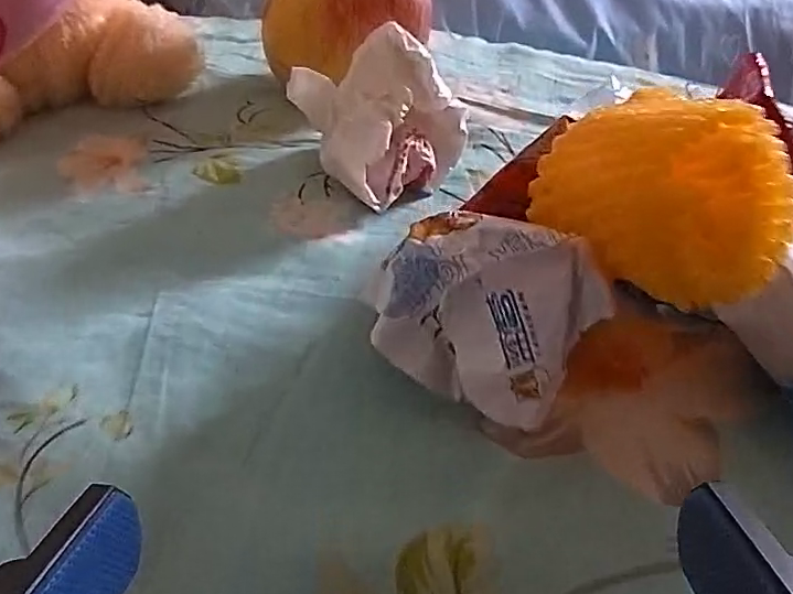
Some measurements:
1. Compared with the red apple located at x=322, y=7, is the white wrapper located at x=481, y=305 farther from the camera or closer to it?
closer
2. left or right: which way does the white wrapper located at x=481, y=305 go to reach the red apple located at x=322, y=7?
left
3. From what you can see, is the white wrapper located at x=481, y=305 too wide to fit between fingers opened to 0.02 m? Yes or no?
yes
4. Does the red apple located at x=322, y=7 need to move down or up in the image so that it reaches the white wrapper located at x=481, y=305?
down
